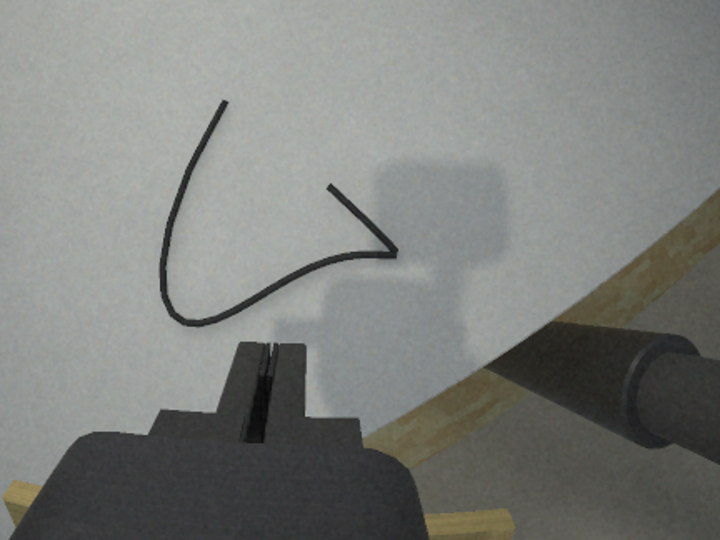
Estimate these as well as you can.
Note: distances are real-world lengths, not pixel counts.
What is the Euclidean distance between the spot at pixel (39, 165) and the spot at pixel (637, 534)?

About 71.8 centimeters, straight-line.

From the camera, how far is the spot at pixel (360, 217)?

Its depth is about 32.0 centimeters.

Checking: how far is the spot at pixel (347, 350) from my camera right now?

Estimated at 32.0 centimeters.

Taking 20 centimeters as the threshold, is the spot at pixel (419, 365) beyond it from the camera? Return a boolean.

true

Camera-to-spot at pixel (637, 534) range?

44.0 centimeters from the camera.

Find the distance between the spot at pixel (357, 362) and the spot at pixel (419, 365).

roughly 4.2 centimeters

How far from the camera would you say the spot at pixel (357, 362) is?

Looks like 32.0 centimeters.

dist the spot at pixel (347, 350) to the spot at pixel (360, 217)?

9.0 centimeters or so.

